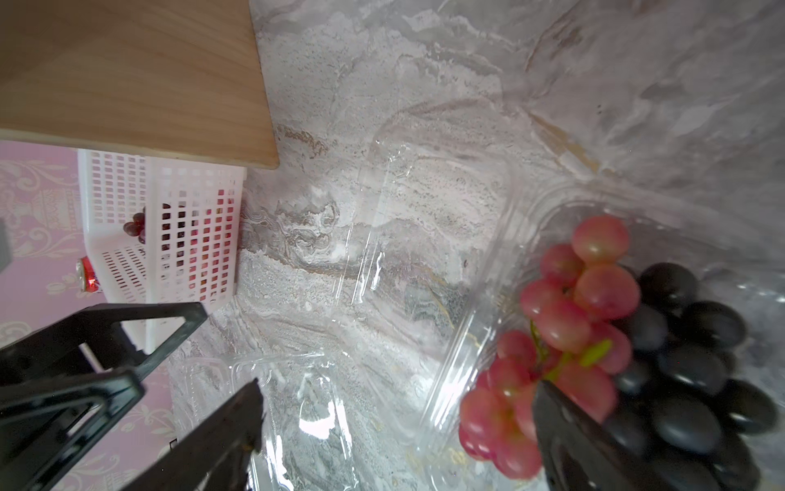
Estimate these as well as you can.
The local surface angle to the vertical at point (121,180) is 14 deg.
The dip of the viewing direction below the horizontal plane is 54 deg.
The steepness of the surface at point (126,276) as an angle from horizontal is 77 deg.
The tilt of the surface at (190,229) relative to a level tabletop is 73 deg.
